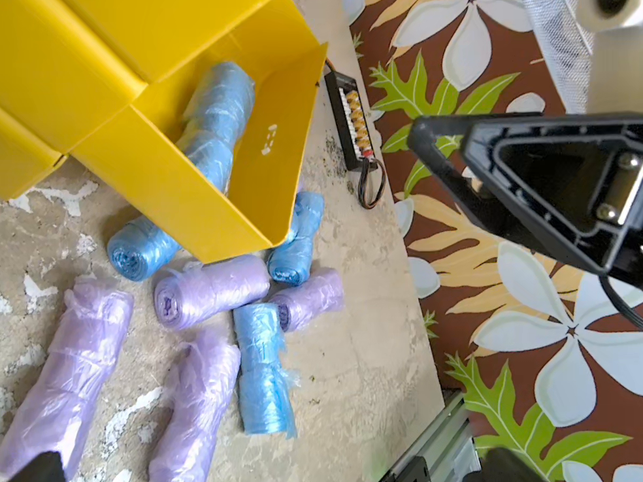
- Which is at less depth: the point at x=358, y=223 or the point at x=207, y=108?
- The point at x=207, y=108.
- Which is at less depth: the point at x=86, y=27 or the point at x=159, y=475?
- The point at x=86, y=27.
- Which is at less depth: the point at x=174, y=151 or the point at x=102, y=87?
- The point at x=102, y=87.
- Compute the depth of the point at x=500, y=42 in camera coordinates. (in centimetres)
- ~71.6 cm.
